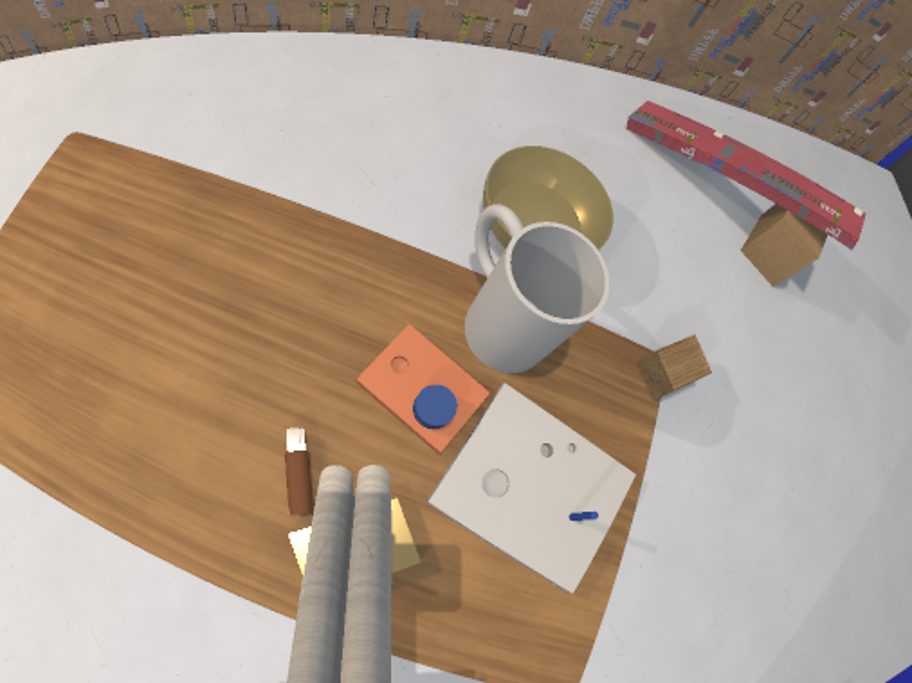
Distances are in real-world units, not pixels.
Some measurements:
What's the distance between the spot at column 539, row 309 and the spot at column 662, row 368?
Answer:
103 millimeters
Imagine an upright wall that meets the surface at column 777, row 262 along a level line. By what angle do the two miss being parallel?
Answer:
0 degrees
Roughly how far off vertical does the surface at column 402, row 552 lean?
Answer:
90 degrees
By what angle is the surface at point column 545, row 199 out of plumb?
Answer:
90 degrees
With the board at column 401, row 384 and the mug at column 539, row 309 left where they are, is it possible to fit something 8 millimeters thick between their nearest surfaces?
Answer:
yes
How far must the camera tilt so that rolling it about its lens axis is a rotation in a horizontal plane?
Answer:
23 degrees
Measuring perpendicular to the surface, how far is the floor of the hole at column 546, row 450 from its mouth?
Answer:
8 millimeters
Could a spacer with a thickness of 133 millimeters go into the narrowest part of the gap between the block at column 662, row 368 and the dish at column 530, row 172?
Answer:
no
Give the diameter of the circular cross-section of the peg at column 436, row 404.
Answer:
27 millimeters
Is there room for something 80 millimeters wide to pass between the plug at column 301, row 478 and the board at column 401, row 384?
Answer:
no
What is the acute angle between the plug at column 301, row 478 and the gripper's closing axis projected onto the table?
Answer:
85 degrees
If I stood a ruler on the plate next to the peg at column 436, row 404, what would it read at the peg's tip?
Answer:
13 millimeters
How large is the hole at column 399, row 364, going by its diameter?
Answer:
12 millimeters
